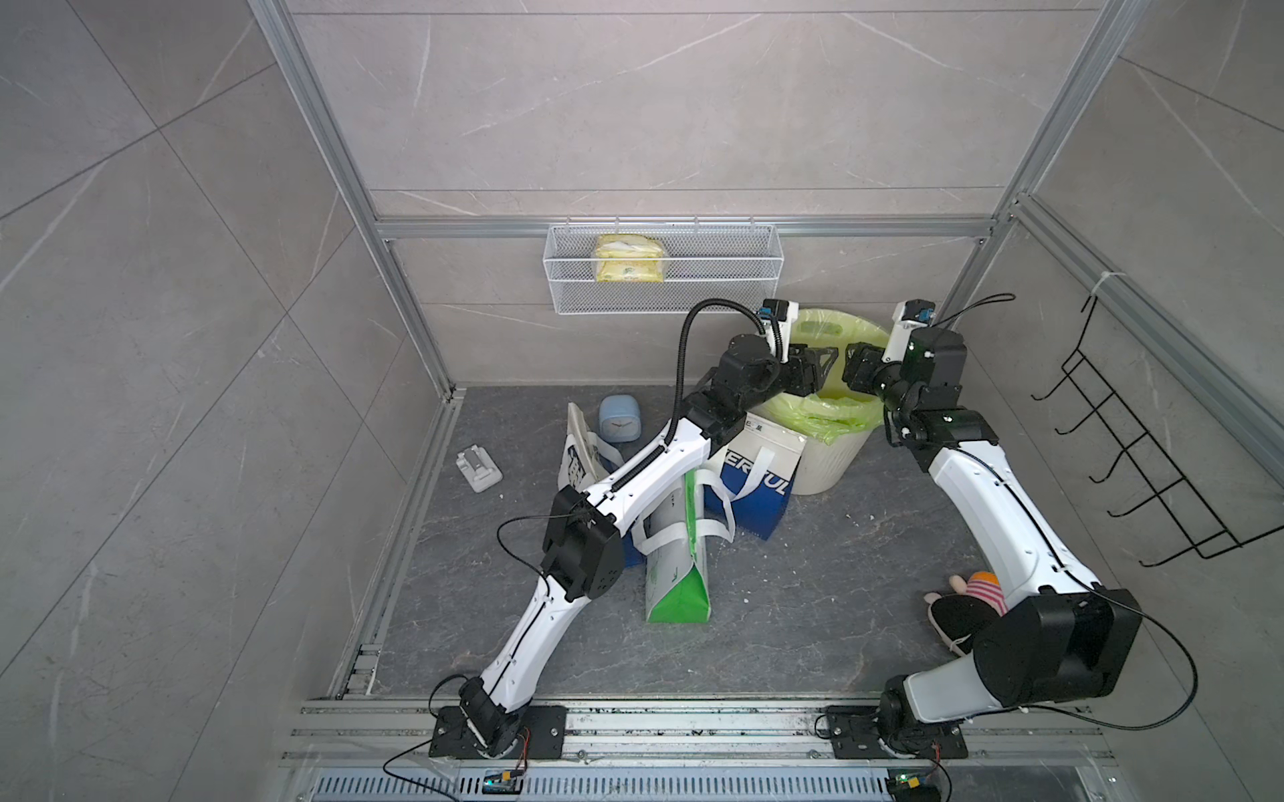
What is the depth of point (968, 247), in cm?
98.7
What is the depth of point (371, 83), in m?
0.768
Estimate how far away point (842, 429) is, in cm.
81.3
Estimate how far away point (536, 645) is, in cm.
62.2
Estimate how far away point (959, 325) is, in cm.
110.2
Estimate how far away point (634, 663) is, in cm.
82.2
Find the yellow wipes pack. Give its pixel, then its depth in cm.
(621, 259), 88.6 cm
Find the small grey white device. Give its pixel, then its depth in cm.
(475, 464), 105.8 cm
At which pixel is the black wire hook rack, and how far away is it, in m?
(1154, 465), 0.677 m
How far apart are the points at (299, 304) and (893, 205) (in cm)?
104.6
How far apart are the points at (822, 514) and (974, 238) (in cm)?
62.2
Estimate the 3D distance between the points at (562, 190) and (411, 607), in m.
0.810
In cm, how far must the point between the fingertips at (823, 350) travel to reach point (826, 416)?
10.7
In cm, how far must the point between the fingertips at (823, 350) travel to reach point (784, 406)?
11.1
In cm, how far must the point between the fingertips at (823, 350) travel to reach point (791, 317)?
11.4
